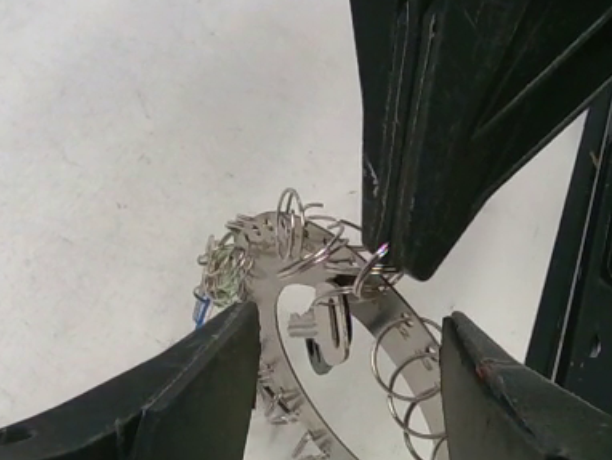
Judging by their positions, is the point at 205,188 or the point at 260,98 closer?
the point at 205,188

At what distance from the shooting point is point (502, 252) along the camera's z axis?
0.428 meters

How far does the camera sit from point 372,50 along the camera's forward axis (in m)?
0.137

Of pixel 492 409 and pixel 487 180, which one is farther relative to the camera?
pixel 487 180

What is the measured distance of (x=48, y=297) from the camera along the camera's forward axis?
0.354 m

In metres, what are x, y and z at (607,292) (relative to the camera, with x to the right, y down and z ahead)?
(0.215, 0.044, 0.428)

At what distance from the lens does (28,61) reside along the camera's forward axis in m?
0.431

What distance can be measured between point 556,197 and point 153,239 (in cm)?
29.3

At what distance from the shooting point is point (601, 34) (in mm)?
144

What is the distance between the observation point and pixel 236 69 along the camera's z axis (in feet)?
1.520

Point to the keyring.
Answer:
(322, 438)

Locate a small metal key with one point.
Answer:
[322,335]

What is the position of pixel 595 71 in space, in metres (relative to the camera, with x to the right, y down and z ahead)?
(0.070, -0.039, 0.147)

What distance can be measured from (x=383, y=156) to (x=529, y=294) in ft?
1.004

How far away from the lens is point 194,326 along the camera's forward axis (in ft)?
1.178

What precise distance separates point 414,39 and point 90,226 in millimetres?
294

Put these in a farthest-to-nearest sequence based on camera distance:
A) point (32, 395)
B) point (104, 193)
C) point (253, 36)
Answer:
point (253, 36) > point (104, 193) > point (32, 395)

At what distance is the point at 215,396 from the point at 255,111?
353 mm

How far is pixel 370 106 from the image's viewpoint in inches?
5.67
